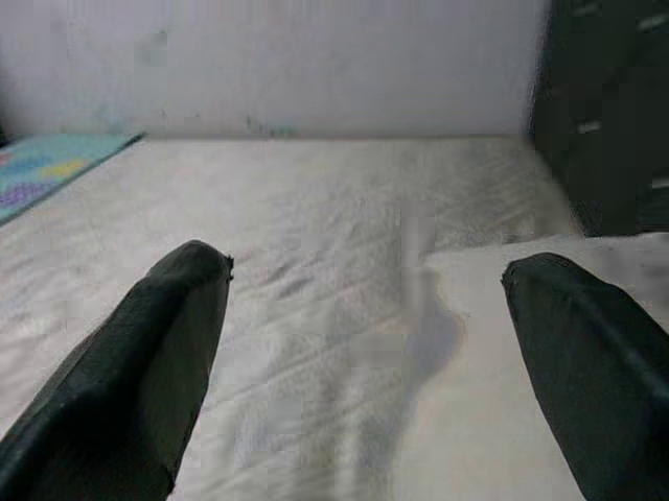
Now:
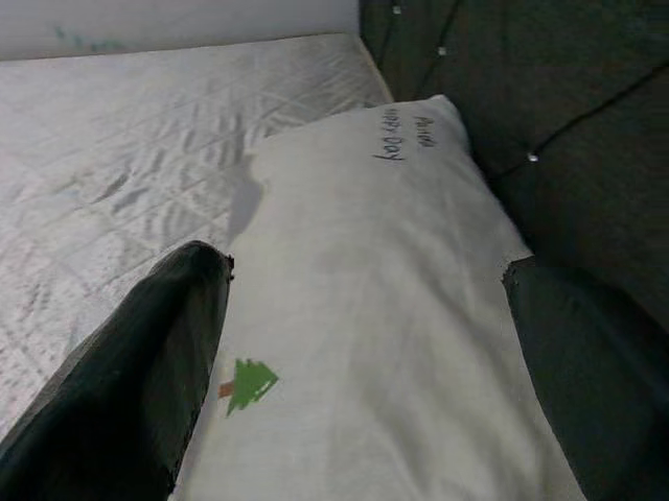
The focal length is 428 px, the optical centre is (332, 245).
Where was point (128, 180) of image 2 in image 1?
[294, 266]
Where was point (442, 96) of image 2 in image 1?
[666, 234]
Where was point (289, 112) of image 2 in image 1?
[454, 215]
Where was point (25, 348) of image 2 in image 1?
hidden
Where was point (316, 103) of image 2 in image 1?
[483, 210]
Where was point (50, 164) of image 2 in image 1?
[228, 239]
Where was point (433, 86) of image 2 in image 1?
[647, 217]
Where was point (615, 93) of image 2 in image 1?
out of view
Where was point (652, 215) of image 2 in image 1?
out of view
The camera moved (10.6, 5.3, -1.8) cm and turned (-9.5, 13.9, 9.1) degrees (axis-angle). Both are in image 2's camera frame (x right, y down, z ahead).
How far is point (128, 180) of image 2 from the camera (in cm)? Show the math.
In image 1: (294, 266)
Lens distortion: small
Without the rotation = (294, 266) rotated by (9.5, -13.9, -9.1) degrees = (183, 209)
Shift in x = 183 - 128 = 55 px
Pixels from centre = 183 - 332 = -149 px
Depth = (focal length · move right - pixels from centre · move ahead) / shift = (428 · 10.6 - (-149) · (-1.8)) / 55 = (4536.8 - 268.2) / 55 = 4268.6 / 55 = 77.6 cm
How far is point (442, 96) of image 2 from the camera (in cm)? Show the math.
In image 1: (666, 234)
Lens distortion: small
Without the rotation = (666, 234) rotated by (9.5, -13.9, -9.1) degrees = (519, 129)
Shift in x = 519 - 442 = 77 px
Pixels from centre = 519 - 332 = 187 px
Depth = (focal length · move right - pixels from centre · move ahead) / shift = (428 · 10.6 - 187 · (-1.8)) / 77 = (4536.8 - (-336.6)) / 77 = 4873.4 / 77 = 63.3 cm
